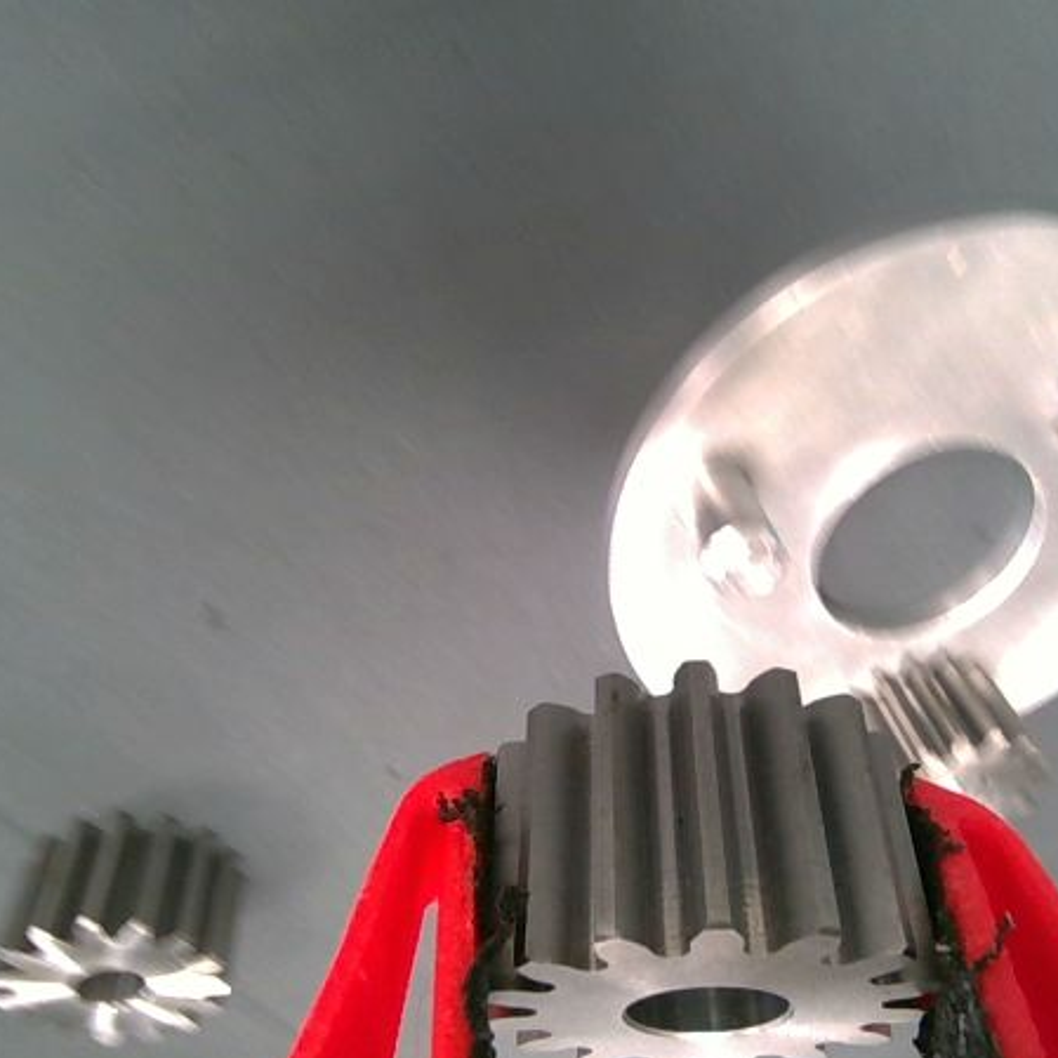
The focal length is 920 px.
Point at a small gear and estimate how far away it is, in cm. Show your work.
Location: (708, 849)
Endpoints: (496, 868), (915, 868)
Apparent span = 915 - 496 = 419 px
Real span ≈ 3.6 cm
Depth = focal length * real span / apparent span = 920 * 3.6 / 419 = 7.9 cm
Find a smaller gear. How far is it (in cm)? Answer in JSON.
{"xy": [114, 943], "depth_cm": 19.8}
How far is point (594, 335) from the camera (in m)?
0.166
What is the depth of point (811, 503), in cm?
19.0
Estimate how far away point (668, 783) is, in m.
0.081
